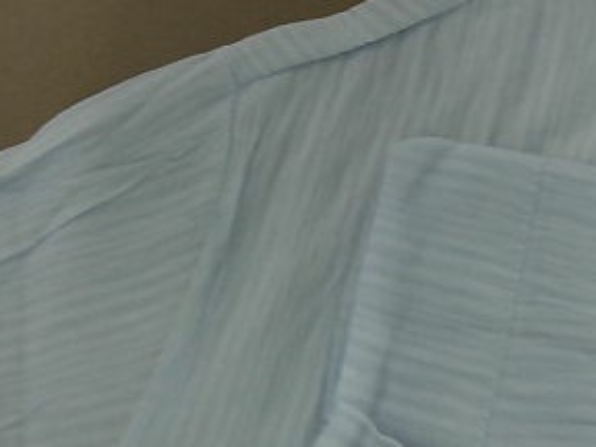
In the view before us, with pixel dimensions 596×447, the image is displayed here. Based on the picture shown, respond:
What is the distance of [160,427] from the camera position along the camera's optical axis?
296mm

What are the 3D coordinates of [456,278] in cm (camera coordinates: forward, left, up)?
(27.9, -4.6, -1.6)

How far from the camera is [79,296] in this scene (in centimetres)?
31.9

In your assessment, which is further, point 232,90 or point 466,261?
point 232,90

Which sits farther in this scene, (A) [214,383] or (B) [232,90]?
(B) [232,90]

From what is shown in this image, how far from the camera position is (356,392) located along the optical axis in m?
0.279

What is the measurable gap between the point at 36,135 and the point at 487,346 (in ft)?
0.566

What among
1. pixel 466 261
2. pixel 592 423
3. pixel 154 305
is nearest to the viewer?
pixel 592 423

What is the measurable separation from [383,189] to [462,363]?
0.192 ft

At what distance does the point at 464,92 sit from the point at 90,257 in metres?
0.133

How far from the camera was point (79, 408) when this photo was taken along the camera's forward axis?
0.308 metres

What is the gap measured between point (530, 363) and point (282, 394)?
0.073 meters

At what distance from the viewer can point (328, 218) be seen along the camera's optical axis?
297 mm

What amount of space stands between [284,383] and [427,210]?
0.067 m

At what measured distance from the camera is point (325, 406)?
11.07 inches

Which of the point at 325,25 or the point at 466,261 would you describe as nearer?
the point at 466,261

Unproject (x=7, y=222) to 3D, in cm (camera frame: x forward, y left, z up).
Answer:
(33.5, 9.8, 0.1)

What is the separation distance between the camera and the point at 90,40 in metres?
0.345

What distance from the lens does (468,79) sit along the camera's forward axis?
0.293m

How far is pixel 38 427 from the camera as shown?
31.3 cm

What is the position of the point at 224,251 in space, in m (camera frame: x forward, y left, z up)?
(0.306, 0.023, -0.009)

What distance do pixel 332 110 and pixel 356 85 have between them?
11mm

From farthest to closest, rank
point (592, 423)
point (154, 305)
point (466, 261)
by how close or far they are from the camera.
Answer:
1. point (154, 305)
2. point (466, 261)
3. point (592, 423)
